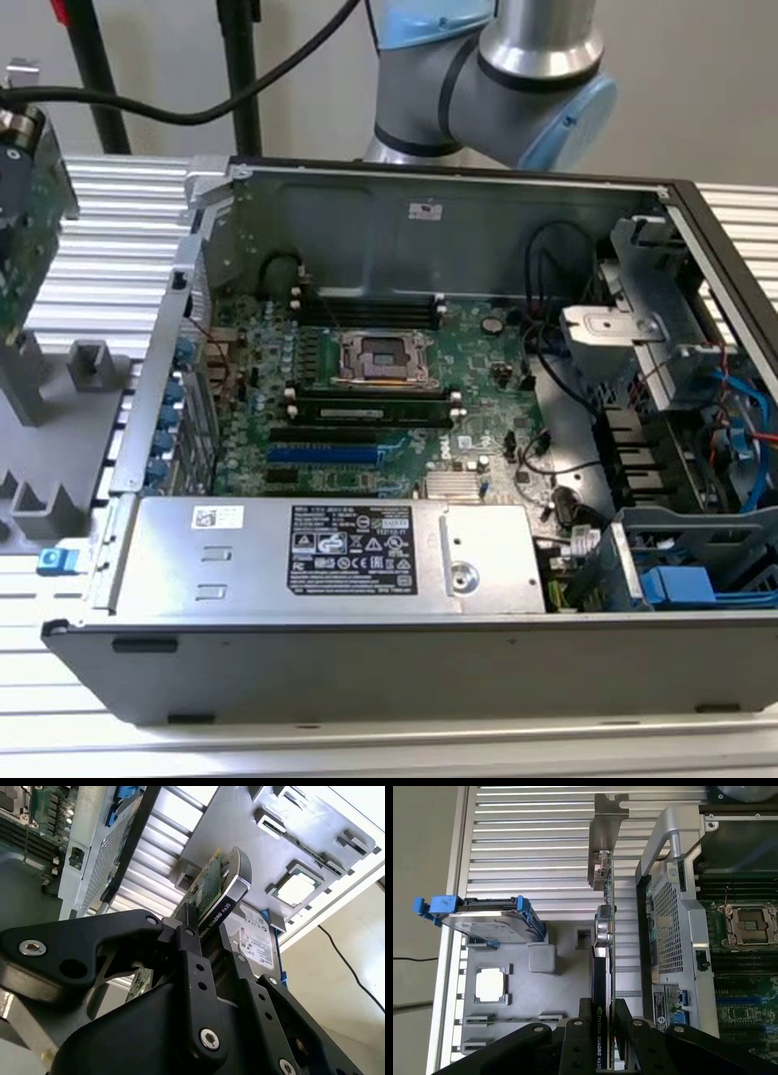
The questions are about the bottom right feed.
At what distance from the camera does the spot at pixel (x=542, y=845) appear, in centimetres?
Maybe 43.5 centimetres.

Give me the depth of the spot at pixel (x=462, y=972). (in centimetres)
Close to 39.3 centimetres.

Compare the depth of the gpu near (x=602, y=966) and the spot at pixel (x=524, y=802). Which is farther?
The spot at pixel (x=524, y=802), it's more distant.

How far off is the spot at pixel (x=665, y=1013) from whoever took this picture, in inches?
14.0 inches or so.

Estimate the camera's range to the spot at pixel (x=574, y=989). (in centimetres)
37.8 centimetres.

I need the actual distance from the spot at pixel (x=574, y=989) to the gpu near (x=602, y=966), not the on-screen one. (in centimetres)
Straight line: 22.6 centimetres.

